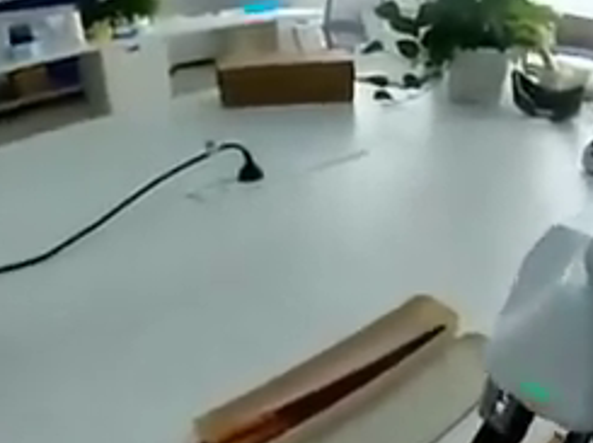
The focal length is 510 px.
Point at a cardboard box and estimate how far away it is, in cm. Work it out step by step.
Position in the image: (262, 73)
Edges: (216, 65), (352, 65)
Span in pixels = 352 − 216 = 136 px
True span ≈ 29.6 cm
Distance from the camera = focal length × true span / span in pixels = 510 × 29.6 / 136 = 111.0 cm
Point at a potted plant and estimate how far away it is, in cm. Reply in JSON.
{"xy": [473, 13], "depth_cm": 91.1}
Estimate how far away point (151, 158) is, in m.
0.88
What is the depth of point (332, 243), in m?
0.56
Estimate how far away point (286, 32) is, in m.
3.03
